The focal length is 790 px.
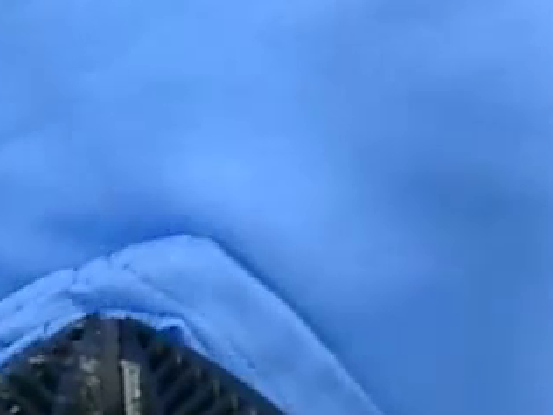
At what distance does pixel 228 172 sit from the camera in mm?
120

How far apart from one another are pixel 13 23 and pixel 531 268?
8.7 cm

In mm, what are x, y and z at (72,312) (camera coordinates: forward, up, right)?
(120, -16, -31)

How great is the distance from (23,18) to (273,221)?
0.155 feet

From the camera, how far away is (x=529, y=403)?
13.9cm

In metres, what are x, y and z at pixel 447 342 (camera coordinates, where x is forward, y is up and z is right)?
(0.135, -0.022, 0.028)

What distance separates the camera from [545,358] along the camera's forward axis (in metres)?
0.14

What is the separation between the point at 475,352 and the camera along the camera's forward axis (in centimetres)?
13.6

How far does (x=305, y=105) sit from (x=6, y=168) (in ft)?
0.15

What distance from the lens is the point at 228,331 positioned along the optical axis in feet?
0.41

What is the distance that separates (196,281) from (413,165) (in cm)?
3.7

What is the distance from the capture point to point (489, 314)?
0.439 ft

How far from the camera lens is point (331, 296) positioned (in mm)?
129

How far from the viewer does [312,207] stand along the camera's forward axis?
4.88 inches

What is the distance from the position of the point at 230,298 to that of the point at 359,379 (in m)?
0.03

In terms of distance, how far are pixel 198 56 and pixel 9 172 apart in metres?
0.03

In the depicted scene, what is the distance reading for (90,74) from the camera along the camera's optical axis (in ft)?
0.37

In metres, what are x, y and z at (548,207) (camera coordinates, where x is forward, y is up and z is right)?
(0.128, 0.000, 0.041)
